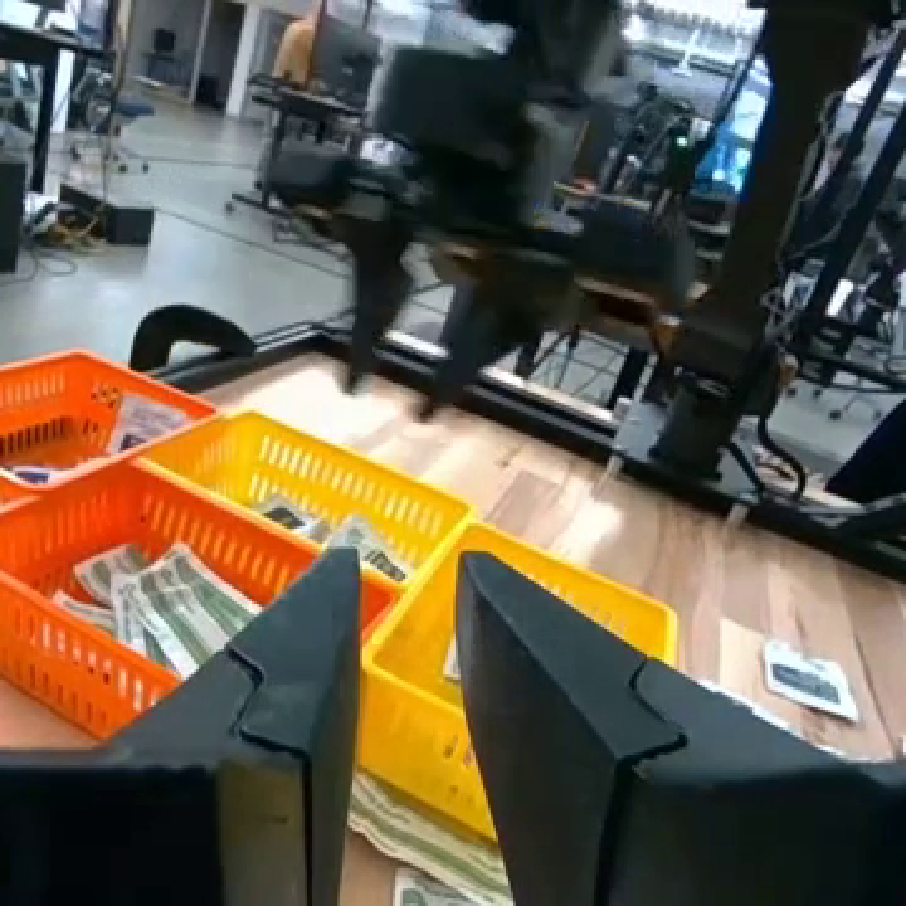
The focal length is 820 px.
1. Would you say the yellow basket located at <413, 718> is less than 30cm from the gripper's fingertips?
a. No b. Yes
b. Yes
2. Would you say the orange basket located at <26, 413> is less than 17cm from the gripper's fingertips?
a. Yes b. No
b. No
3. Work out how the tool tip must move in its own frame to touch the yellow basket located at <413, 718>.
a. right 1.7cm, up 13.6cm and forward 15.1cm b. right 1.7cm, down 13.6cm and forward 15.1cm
b. right 1.7cm, down 13.6cm and forward 15.1cm
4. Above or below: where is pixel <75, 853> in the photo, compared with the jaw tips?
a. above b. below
b. below
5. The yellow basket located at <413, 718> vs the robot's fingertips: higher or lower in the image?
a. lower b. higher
a. lower
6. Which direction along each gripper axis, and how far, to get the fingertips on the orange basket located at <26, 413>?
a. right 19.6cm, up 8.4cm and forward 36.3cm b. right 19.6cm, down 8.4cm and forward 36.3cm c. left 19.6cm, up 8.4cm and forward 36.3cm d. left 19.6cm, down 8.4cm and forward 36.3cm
d. left 19.6cm, down 8.4cm and forward 36.3cm
